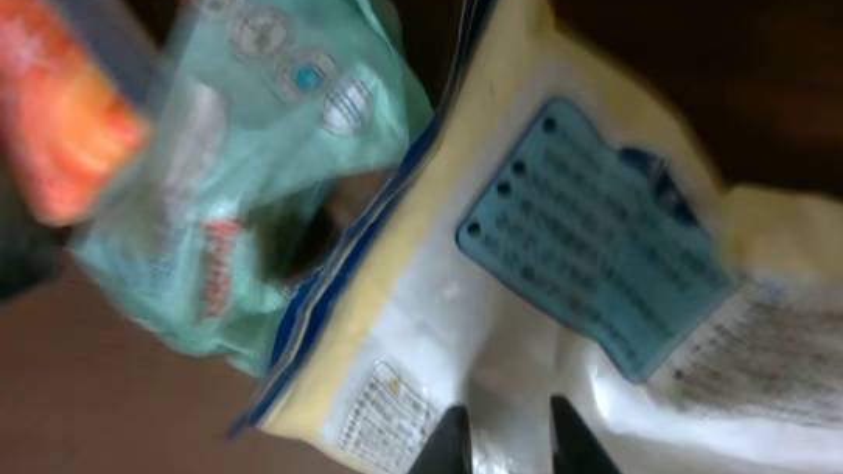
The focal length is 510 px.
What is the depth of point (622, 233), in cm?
12.2
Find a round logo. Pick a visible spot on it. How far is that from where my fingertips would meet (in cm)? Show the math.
Where the fingertips would meet: pixel (492, 442), depth ≈ 9.5 cm
Round logo: pixel (260, 31), depth ≈ 11.0 cm
Forward = object depth − fingertip depth = 11.0 − 9.5 = 1.5 cm
Right of the fingertips ≈ -5.1 cm
Down from the fingertips ≈ -8.4 cm
Straight-line distance = √(forward² + right² + down²) = √(1.5² + (-5.1)² + (-8.4)²) = 9.9 cm
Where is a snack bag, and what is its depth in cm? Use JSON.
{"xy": [296, 103], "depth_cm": 10.9}
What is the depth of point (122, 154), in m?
0.13
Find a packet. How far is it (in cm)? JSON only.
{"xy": [755, 327], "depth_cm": 12.6}
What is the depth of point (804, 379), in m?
0.13
